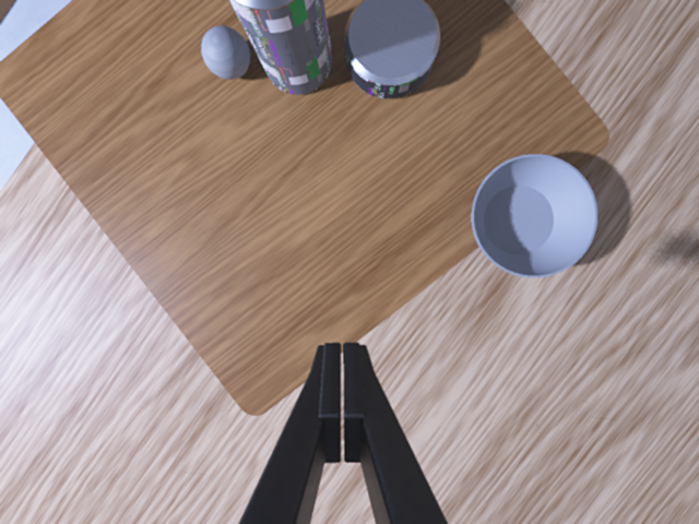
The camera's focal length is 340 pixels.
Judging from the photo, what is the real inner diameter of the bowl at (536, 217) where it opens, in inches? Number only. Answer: 4.1
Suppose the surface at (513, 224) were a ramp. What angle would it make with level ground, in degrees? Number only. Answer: 0
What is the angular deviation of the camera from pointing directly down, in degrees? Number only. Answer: 2
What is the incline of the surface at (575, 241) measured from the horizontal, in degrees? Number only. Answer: 59
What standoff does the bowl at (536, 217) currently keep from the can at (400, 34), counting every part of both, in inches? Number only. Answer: 4.2
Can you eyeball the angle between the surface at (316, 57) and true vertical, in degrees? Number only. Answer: 0
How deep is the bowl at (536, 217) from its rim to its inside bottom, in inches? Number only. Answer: 1.2
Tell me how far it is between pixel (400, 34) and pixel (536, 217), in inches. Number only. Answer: 8.2
